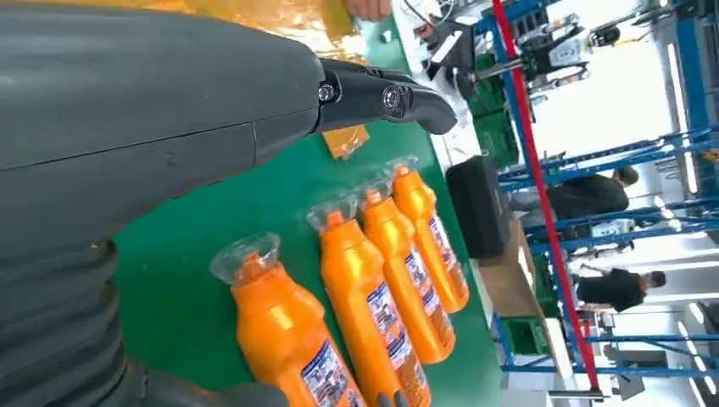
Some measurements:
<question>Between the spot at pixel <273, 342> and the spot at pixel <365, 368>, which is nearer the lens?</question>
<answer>the spot at pixel <273, 342></answer>
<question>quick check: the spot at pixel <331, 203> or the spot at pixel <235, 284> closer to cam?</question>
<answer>the spot at pixel <235, 284></answer>
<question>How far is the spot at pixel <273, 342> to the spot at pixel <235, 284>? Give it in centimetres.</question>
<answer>about 5.9 centimeters</answer>
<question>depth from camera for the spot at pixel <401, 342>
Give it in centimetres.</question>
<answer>about 45.4 centimeters</answer>
